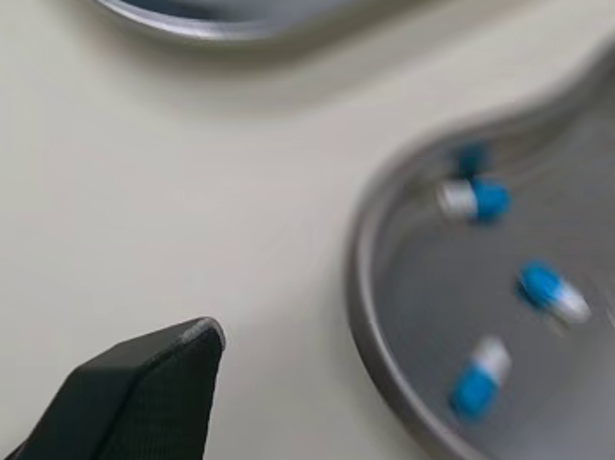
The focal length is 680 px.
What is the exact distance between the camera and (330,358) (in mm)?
163

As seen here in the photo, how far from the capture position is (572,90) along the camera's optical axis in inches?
7.55

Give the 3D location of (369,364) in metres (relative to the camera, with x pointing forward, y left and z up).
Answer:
(0.151, -0.014, -0.031)

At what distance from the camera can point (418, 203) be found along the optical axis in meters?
0.177

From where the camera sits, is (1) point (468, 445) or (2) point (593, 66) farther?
(2) point (593, 66)

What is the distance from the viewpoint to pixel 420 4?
0.727 feet

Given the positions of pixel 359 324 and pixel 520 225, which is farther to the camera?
pixel 520 225

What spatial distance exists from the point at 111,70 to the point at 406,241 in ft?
0.314

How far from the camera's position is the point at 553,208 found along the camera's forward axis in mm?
189

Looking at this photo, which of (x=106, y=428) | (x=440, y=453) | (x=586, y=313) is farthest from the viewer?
(x=586, y=313)

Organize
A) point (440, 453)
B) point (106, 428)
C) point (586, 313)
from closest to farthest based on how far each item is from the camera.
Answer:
point (106, 428), point (440, 453), point (586, 313)

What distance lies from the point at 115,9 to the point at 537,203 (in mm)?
127

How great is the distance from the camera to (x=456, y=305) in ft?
0.565

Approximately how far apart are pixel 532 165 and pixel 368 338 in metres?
0.079

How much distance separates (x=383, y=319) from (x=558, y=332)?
0.050 m

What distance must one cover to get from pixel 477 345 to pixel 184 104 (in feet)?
0.341

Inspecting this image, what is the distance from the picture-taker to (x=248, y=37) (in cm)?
19.1

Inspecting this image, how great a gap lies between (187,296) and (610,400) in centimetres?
11.1

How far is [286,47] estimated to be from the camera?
0.685 feet

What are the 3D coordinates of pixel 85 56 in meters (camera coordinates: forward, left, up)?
(0.202, 0.061, 0.048)

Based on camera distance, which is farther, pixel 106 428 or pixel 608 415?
pixel 608 415

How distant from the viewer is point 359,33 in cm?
21.4

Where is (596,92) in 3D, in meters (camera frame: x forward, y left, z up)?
(0.196, -0.086, 0.042)
